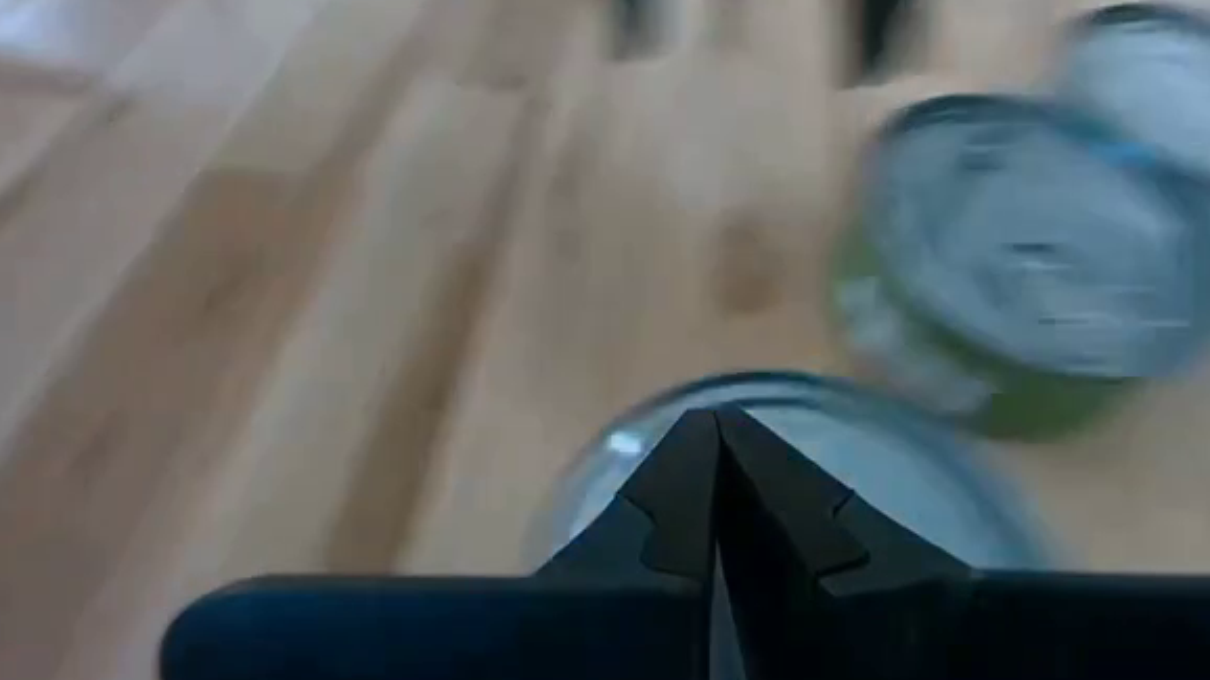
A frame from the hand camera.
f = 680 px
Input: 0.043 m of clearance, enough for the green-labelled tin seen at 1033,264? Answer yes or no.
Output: No.
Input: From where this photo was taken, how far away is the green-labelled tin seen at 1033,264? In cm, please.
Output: Roughly 15.2 cm from the viewpoint.
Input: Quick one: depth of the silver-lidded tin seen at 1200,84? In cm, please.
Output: It's about 19.5 cm away.
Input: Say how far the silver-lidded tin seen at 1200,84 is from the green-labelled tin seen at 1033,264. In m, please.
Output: It comes to 0.102 m.
